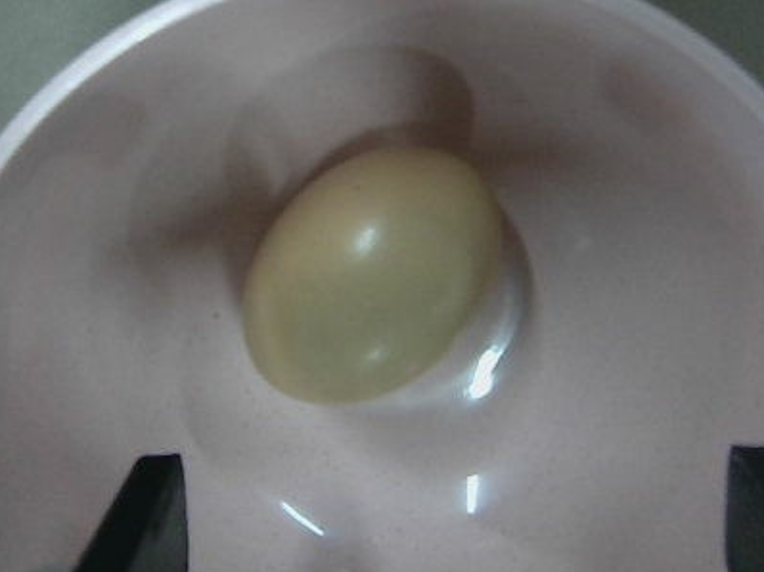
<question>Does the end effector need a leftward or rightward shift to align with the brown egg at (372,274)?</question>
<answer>left</answer>
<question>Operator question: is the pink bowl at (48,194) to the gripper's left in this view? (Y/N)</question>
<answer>Y</answer>
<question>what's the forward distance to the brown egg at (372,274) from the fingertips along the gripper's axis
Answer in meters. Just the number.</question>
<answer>0.007</answer>
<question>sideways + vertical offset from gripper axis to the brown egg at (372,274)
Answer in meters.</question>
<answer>0.014 left, then 0.035 up</answer>
